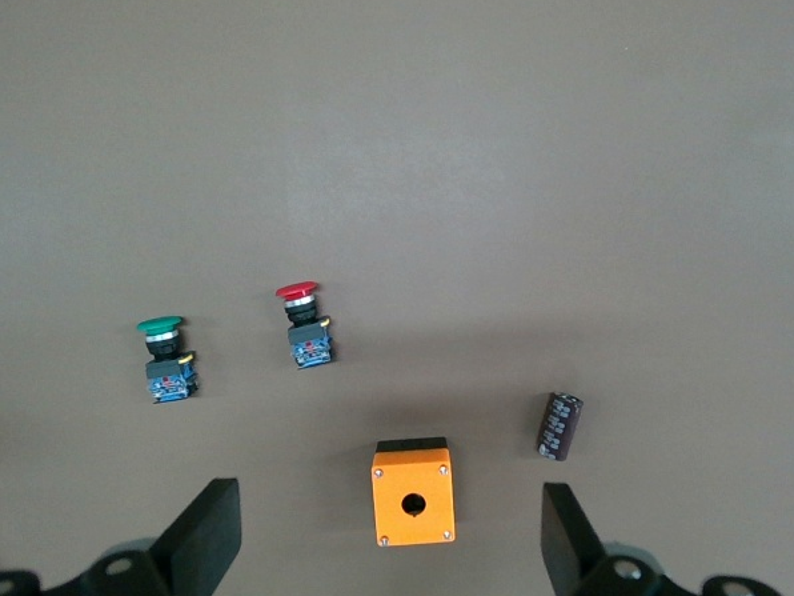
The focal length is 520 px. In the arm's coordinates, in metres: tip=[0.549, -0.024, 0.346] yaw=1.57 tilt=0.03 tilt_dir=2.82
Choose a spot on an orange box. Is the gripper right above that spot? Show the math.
Orange box: pixel (413, 471)
Where the gripper would land: (411, 337)
Gap right in the picture ≈ 0.000 m
Gap up in the picture ≈ -0.114 m
Picture right, in the arm's axes = (cos(yaw), sin(yaw)) = (cos(1.57), sin(1.57)) = (0.001, 1.000)
Picture up, in the arm's axes = (-sin(yaw), cos(yaw)) = (-1.000, 0.001)
Move = gap right × picture right + gap up × picture up = 0.000 × (0.001, 1.000) + (-0.114) × (-1.000, 0.001) = (0.114, 0.000) m
New position = tip + move = (0.549, -0.024) + (0.114, 0.000) = (0.663, -0.024) m
Distance to move = √(0.114² + 0.000²) = 0.114 m
Lined up (within 0.02 m)? 0.114 ≥ 0.02, so no
